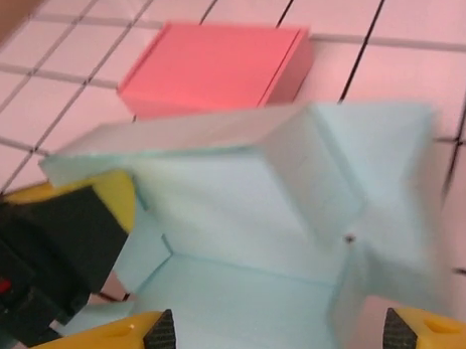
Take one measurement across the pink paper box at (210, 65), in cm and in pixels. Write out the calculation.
Actual size ≈ 17.2 cm
Opposite edges: (129, 73), (312, 57)
Apparent size = √((312 - 129)² + (73 - 57)²) = 184 px
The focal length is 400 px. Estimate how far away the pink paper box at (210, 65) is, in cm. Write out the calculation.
Distance from the camera = focal length × actual size / apparent size = 400 × 17.2 / 184 = 37.4 cm
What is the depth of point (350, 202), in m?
0.156
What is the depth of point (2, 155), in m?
0.428
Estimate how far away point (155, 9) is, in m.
0.504
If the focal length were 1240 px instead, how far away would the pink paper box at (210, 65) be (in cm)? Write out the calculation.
Distance from the camera = focal length × actual size / apparent size = 1240 × 17.2 / 184 = 115.9 cm
